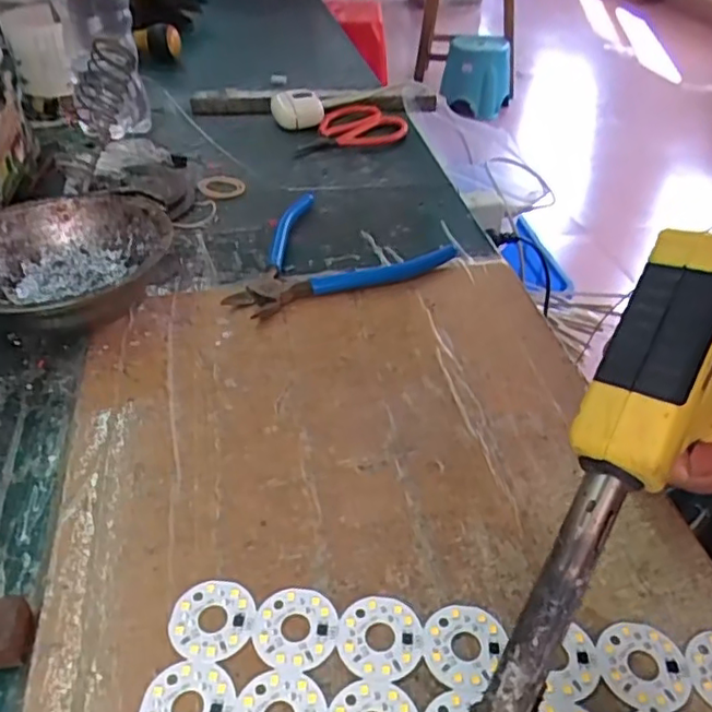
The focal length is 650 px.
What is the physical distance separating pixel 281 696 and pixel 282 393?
15.0 cm

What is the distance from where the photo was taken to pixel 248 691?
8.66 inches

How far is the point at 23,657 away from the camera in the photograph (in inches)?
9.06

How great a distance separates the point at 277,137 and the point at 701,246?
47.5 centimetres

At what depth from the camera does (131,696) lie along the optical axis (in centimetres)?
21.9

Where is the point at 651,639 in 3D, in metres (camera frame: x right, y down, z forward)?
(0.107, 0.102, 0.236)

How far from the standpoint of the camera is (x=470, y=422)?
12.62 inches

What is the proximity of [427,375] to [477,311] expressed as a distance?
0.066 meters

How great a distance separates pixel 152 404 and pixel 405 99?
445 millimetres

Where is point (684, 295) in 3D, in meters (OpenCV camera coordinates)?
(0.098, -0.018, 0.195)

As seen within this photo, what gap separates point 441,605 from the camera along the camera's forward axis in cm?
24.7

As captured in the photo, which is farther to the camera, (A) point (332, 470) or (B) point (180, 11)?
(B) point (180, 11)

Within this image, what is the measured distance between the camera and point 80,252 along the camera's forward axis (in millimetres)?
424

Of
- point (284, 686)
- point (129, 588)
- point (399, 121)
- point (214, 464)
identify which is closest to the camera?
point (284, 686)

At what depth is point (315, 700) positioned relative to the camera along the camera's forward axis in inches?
8.57

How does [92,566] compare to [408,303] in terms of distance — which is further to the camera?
[408,303]

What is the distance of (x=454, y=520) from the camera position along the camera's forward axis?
0.276 m

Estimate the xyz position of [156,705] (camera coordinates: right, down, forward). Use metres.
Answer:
(-0.066, 0.116, 0.216)

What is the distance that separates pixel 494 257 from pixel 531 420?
6.15 inches

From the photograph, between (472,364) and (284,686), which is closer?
(284,686)

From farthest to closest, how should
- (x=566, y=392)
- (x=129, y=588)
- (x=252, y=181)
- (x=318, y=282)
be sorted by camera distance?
1. (x=252, y=181)
2. (x=318, y=282)
3. (x=566, y=392)
4. (x=129, y=588)

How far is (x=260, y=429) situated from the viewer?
1.034 ft

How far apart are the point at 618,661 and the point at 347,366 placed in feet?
0.614
